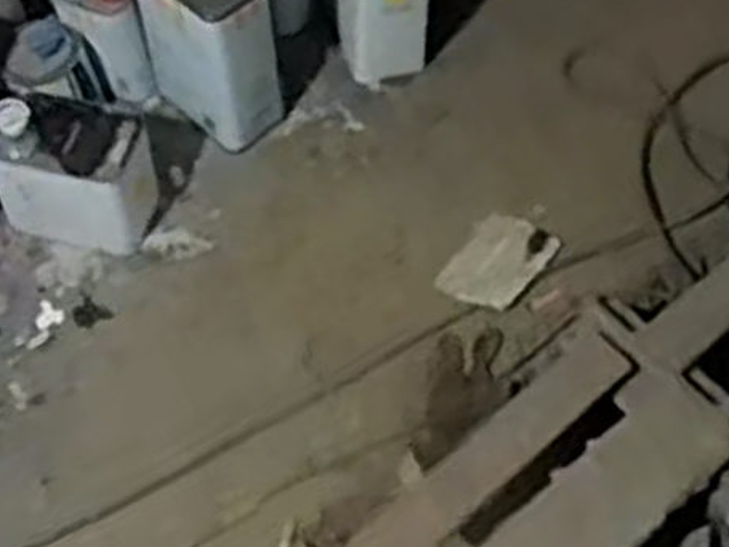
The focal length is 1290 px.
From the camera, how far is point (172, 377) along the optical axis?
5.046ft

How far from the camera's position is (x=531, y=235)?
5.325 ft

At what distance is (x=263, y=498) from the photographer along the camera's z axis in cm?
145.0

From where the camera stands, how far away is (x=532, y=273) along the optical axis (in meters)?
1.599

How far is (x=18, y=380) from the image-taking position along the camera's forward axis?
153.5 centimetres

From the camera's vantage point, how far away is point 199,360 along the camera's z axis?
1554mm

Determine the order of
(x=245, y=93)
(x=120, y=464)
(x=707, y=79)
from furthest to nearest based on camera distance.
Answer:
(x=707, y=79), (x=245, y=93), (x=120, y=464)

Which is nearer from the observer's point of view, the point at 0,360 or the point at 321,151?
the point at 0,360

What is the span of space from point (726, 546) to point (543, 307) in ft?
1.120

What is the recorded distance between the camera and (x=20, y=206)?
1602mm

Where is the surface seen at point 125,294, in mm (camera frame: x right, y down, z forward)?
(-301, 26, 1613)

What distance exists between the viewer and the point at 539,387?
4.972ft

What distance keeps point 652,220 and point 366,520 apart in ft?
1.747

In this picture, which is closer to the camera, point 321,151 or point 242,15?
point 242,15

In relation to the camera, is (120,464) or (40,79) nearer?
(120,464)

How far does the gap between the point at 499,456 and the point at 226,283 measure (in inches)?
16.05

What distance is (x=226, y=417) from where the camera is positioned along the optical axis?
4.936 feet

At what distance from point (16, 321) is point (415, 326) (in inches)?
19.43

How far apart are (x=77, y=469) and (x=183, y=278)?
0.962 ft

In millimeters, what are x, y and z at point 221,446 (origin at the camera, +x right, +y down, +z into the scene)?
(-164, 199, 1484)

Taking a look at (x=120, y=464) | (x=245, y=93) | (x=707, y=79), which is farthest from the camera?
(x=707, y=79)

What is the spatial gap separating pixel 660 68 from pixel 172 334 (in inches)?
30.55

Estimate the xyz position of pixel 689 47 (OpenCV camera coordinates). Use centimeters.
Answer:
(45.7, -31.8, 181.9)
